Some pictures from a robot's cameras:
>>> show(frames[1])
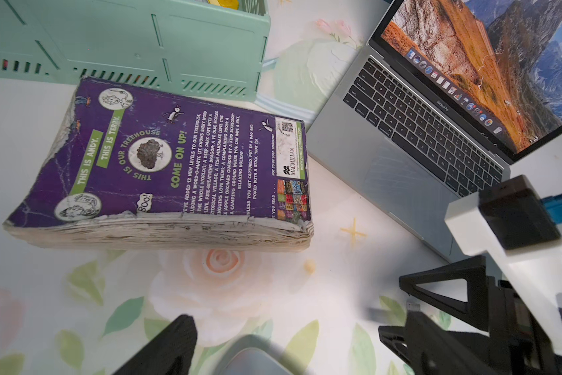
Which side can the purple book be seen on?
Left.
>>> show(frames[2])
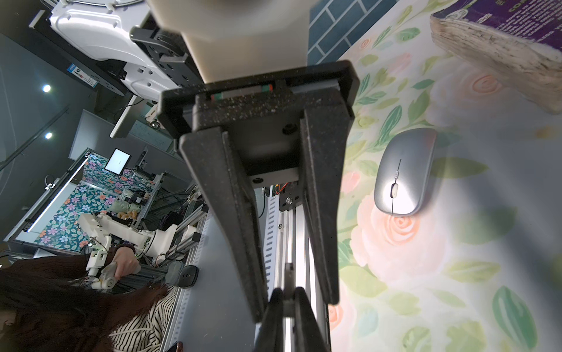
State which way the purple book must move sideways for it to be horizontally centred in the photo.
Left.
